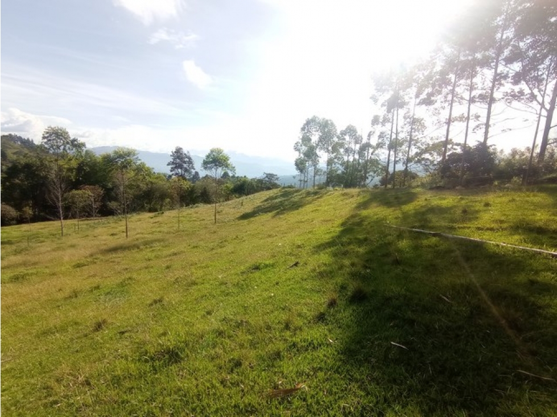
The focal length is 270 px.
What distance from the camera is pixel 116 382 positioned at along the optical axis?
18.2 ft

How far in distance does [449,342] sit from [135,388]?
594 centimetres

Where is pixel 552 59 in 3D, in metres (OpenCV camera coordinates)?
(20.20, -11.00, 19.86)

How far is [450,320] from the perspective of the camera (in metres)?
5.20

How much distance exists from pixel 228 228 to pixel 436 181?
21.6 meters

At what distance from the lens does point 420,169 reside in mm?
39062

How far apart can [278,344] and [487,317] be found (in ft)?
13.3

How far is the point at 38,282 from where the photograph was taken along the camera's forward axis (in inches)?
648

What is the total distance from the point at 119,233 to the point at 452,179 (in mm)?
36452

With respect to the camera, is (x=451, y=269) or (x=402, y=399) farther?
(x=451, y=269)

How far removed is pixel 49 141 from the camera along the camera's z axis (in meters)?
75.6

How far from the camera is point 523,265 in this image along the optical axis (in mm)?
6332

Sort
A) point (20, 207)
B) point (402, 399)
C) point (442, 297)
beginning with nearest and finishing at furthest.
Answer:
point (402, 399) < point (442, 297) < point (20, 207)

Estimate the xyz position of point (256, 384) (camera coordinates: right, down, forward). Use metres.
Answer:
(-0.38, 3.13, 4.79)

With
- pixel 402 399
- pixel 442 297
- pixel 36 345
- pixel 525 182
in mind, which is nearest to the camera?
pixel 402 399

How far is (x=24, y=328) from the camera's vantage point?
980cm

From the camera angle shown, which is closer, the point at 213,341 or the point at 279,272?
the point at 213,341

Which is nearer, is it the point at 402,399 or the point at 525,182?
the point at 402,399

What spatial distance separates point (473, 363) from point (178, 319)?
6.97 metres

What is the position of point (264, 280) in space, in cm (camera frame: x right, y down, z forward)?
(-50, 253, 940)

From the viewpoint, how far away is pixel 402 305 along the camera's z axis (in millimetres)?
5922

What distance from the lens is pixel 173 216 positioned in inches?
1665

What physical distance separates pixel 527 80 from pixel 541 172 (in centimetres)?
720
